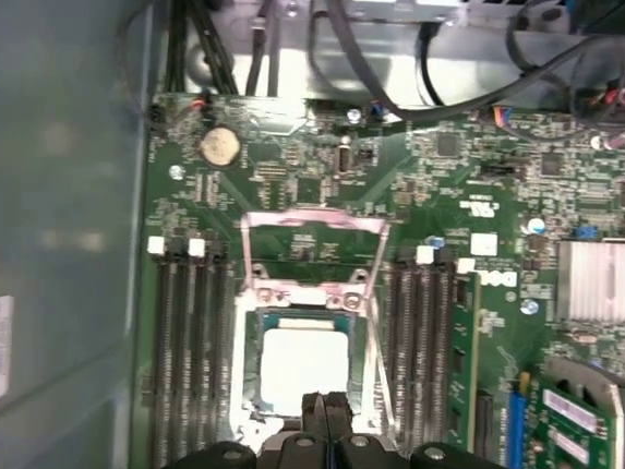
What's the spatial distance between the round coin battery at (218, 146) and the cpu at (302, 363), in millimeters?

122 mm

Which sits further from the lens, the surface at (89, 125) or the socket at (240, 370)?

the socket at (240, 370)

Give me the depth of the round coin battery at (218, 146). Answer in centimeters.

22.7 cm

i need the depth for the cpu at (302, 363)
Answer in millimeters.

224 mm

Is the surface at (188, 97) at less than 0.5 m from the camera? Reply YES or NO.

YES

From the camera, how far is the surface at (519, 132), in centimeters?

23.9 cm

